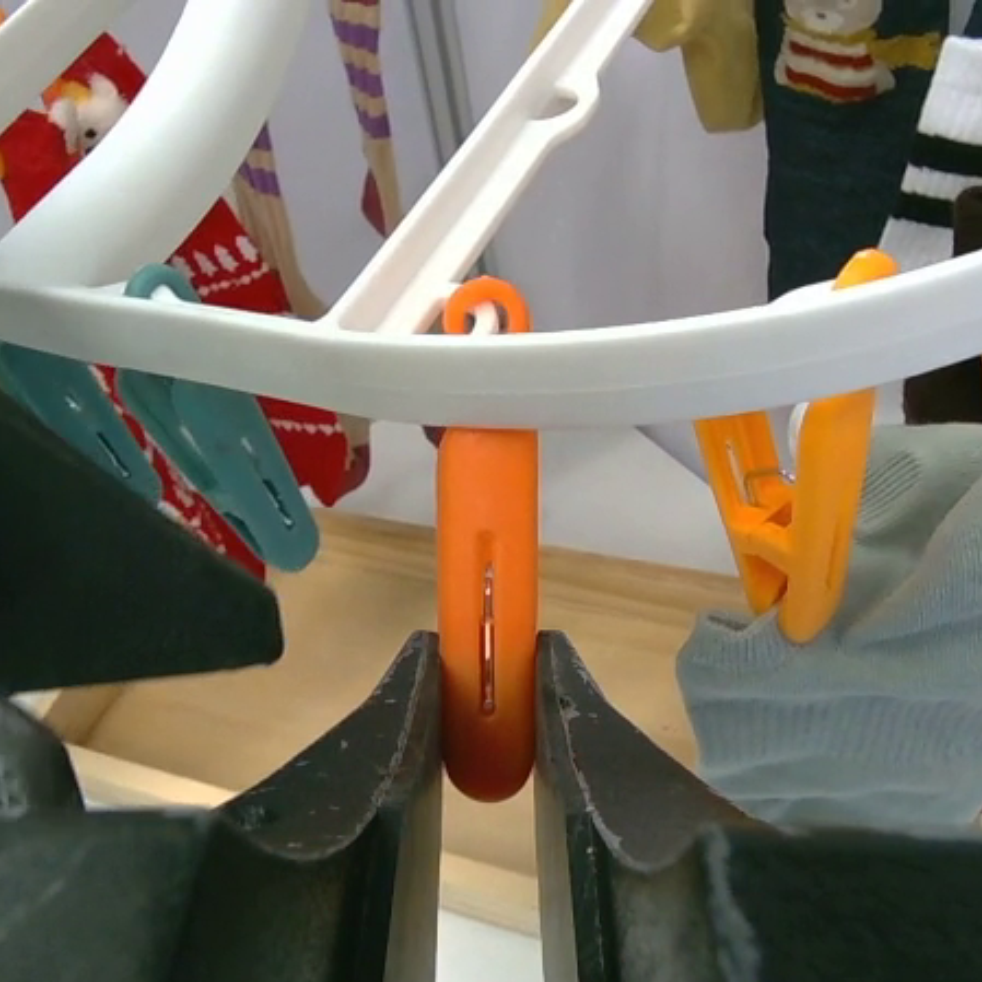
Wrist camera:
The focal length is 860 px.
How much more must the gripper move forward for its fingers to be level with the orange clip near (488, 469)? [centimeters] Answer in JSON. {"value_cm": 0.9}
